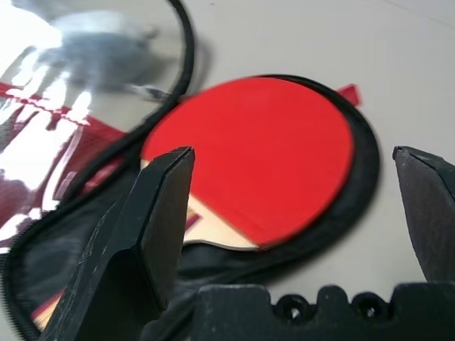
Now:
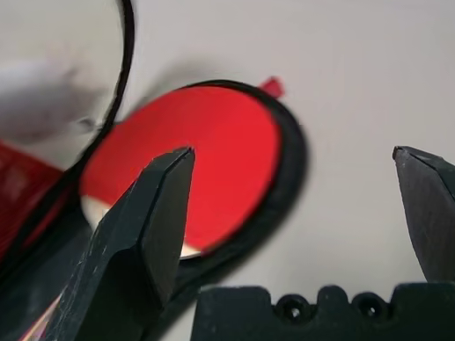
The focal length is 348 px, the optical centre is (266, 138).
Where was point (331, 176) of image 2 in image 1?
hidden
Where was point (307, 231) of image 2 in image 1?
[376, 246]
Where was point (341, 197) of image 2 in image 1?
hidden
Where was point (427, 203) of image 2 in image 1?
on the gripper
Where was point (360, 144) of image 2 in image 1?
hidden
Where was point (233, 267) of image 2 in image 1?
[295, 267]
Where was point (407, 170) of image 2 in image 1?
on the gripper
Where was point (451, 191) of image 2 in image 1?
on the gripper
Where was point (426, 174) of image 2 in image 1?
on the gripper
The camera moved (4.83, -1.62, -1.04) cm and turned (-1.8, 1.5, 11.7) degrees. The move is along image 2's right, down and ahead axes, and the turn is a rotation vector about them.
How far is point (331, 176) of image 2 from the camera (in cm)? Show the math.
In image 1: hidden, so can't triangulate
Depth by eye: about 25.9 cm
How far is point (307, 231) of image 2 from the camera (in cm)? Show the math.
In image 1: (376, 246)
Lens distortion: small
Without the rotation = (376, 246) rotated by (1.8, -1.5, -11.7) degrees = (383, 210)
Disparity in x = 383 - 307 = 76 px
Pixels from centre = 383 - 266 = 117 px
Depth = (focal length * move right - pixels from centre * move ahead) / disparity = (348 * 4.83 - 117 * (-1.04)) / 76 = (1680.84 - (-121.68)) / 76 = 1802.52 / 76 = 23.7 cm
